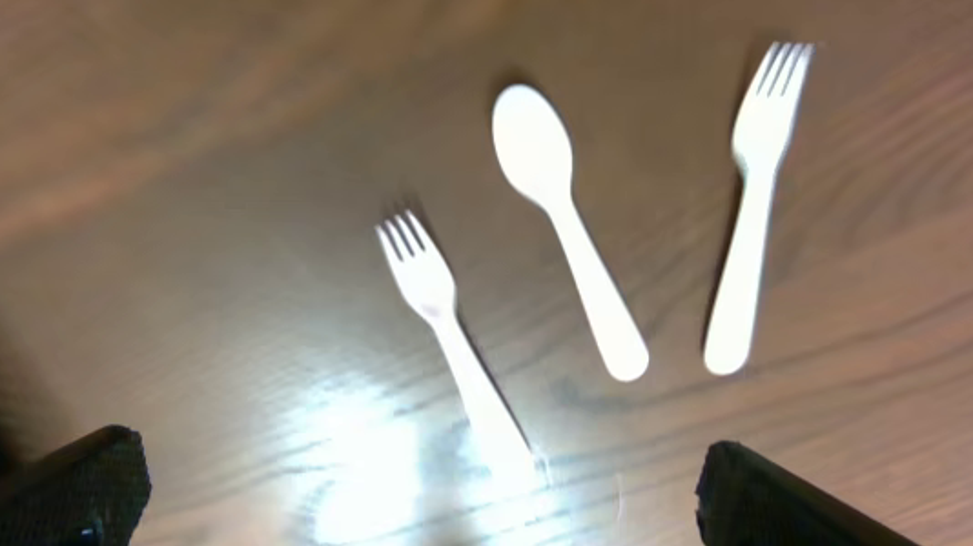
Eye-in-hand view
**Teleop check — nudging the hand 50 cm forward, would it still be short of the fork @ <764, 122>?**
No.

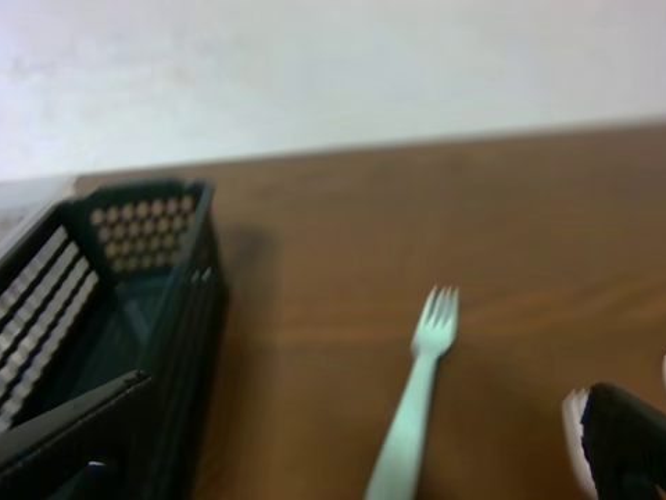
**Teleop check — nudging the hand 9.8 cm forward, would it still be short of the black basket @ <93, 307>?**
Yes.

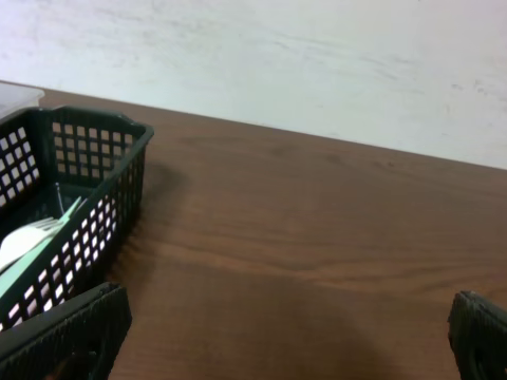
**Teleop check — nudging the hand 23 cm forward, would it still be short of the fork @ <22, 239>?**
No.

